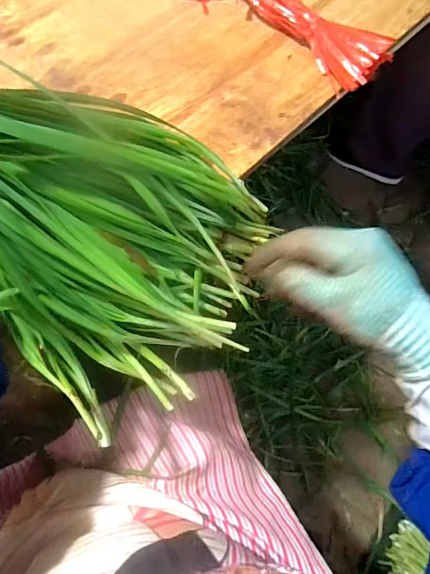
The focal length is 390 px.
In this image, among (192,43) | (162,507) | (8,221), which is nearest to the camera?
(8,221)

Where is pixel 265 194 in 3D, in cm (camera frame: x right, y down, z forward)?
(14.4, -26.6, 111.1)

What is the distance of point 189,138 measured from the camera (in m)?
0.329

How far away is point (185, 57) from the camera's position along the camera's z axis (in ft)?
1.476

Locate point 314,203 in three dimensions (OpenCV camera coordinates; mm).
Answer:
(286, -243, 1126)

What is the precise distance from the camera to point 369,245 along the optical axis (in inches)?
10.18

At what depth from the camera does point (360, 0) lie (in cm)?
49.7

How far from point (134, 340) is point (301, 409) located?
2.159 feet

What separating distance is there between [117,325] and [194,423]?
203mm

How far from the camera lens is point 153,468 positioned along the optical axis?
0.408m

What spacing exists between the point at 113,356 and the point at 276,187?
91.9cm

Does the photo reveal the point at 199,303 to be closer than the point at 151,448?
Yes

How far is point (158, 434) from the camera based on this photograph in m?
0.416

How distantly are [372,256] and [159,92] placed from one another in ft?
1.007

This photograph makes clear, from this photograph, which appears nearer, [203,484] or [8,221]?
[8,221]

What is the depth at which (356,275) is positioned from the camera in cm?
25.7

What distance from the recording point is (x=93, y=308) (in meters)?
0.294

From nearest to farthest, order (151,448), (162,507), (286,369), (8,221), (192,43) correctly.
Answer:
(8,221) < (162,507) < (151,448) < (192,43) < (286,369)

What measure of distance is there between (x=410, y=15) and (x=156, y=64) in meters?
0.325

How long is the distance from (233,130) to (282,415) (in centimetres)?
65.5

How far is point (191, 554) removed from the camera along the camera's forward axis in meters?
0.293

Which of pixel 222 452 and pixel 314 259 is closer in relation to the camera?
pixel 314 259

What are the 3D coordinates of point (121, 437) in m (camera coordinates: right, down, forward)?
(-0.100, 0.159, 0.419)
